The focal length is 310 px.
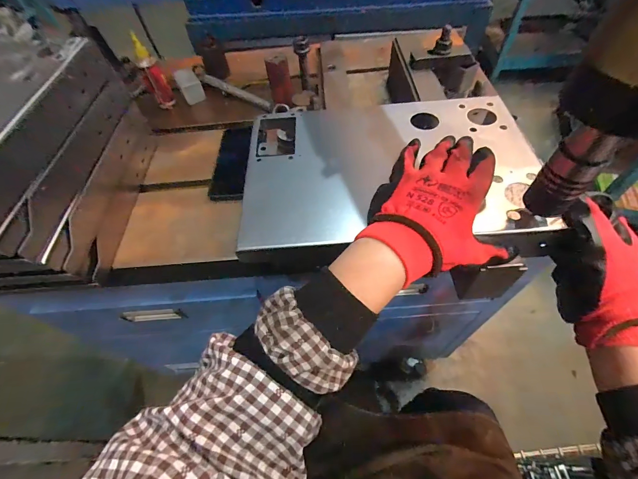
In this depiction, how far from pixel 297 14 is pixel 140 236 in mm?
987

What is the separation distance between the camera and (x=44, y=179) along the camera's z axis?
34.2 cm

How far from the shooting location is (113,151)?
0.461 metres

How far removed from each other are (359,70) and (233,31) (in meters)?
0.601

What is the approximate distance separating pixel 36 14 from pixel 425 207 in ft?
2.627

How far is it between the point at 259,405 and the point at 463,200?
211 millimetres

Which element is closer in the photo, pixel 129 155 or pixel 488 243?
pixel 488 243

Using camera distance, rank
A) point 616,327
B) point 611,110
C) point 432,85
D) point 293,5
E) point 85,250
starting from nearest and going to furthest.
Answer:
1. point 611,110
2. point 616,327
3. point 85,250
4. point 432,85
5. point 293,5

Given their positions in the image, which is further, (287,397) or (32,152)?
(32,152)

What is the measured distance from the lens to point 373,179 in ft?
1.052

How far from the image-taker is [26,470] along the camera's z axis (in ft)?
1.904

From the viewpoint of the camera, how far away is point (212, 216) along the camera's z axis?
47.2cm

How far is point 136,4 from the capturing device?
770 mm

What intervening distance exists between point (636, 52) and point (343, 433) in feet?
1.854

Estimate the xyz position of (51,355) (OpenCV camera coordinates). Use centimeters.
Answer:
(-96.4, 41.7, 111.2)

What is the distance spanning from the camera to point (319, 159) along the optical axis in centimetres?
34.1

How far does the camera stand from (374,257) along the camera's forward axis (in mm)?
223

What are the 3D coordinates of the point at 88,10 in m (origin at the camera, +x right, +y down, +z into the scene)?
(-0.487, -0.483, 0.653)

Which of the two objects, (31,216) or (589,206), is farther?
(31,216)

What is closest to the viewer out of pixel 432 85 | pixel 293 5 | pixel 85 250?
pixel 85 250

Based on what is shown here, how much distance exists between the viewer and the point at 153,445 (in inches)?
7.58

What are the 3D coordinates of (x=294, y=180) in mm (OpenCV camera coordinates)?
(-25, -62, 323)

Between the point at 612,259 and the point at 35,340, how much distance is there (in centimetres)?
148.9
